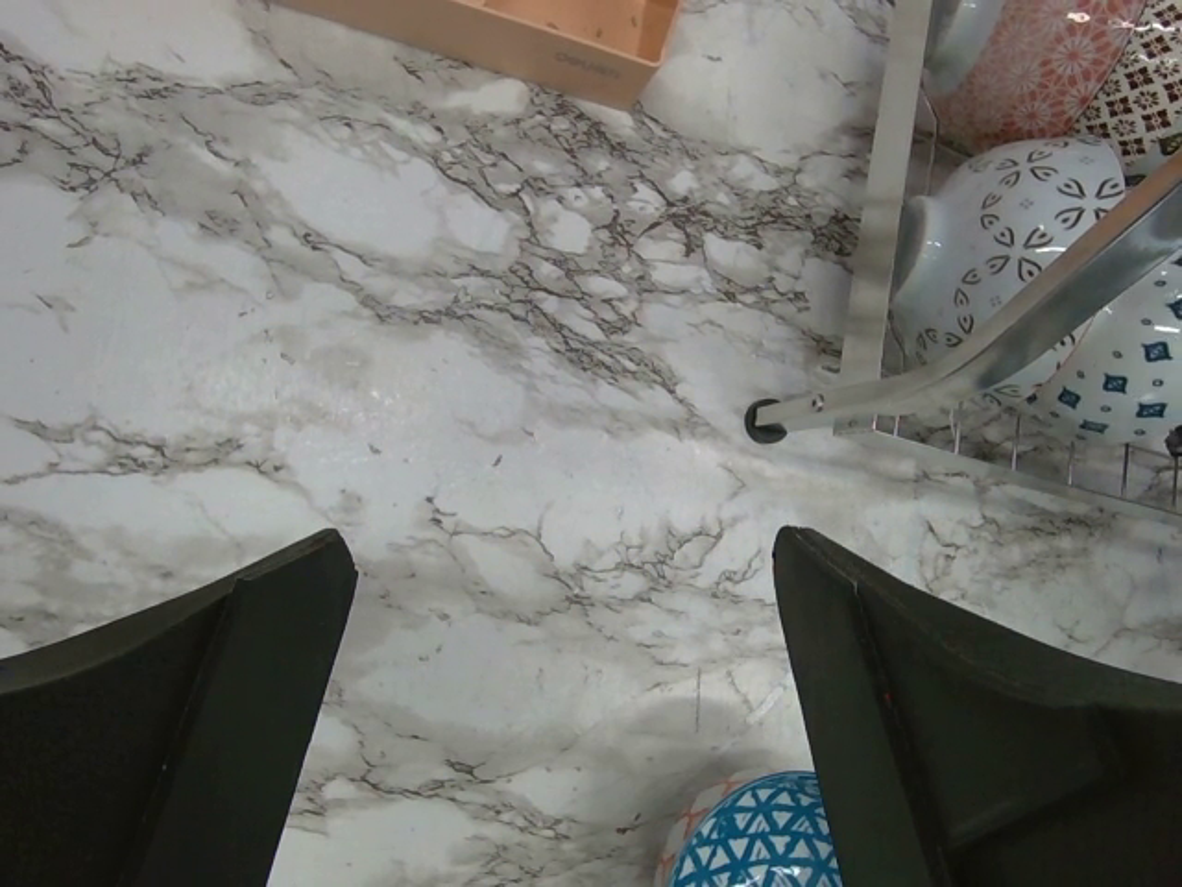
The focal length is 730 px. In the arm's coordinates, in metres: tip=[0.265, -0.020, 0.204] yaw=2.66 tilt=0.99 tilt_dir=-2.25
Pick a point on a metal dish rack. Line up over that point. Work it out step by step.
Metal dish rack: pixel (880, 407)
Going straight down, the gripper lands at: (461, 527)
Gap right in the image ≈ 0.149 m
Gap up in the image ≈ 0.047 m
Image right, in the arm's axes = (cos(yaw), sin(yaw)) = (cos(2.66), sin(2.66)) = (-0.886, 0.463)
Image up, in the arm's axes = (-sin(yaw), cos(yaw)) = (-0.463, -0.886)
Move = gap right × image right + gap up × image up = 0.149 × (-0.886, 0.463) + 0.047 × (-0.463, -0.886) = (-0.154, 0.027) m
Target = tip + move = (0.265, -0.020) + (-0.154, 0.027) = (0.111, 0.007) m
Length of the move = √((-0.154)² + 0.027²) = 0.156 m
Already lined up (within 0.02 m)? 0.156 ≥ 0.02, so no
